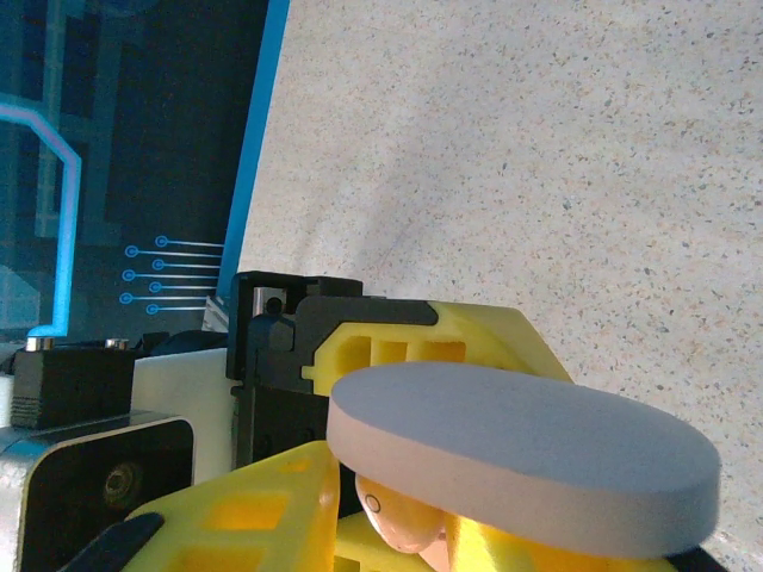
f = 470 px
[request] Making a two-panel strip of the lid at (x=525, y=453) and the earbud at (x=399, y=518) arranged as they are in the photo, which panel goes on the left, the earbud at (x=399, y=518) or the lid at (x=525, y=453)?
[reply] the earbud
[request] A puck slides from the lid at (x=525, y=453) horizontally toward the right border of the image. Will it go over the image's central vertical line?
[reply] no
